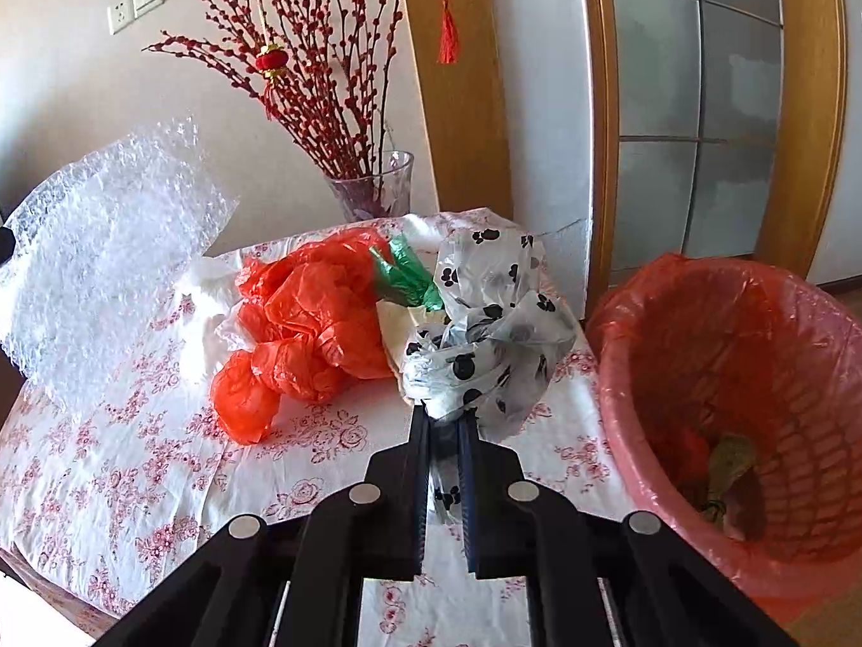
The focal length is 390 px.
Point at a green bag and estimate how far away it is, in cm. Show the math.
Location: (407, 278)
Edges: (375, 290), (426, 268)
Apparent size = √((426 − 375)² + (290 − 268)²) = 56 px
True size ≈ 4.1 cm
Distance from the camera = focal length × true size ÷ apparent size = 390 × 4.1 ÷ 56 = 28.6 cm
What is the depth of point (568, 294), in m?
1.028
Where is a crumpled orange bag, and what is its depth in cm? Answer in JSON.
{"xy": [305, 325], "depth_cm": 24.2}
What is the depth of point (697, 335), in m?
0.307
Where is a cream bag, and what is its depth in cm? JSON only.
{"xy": [397, 328], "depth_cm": 24.7}
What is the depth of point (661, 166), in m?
1.097
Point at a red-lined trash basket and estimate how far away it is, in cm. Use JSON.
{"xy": [756, 408], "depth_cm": 30.9}
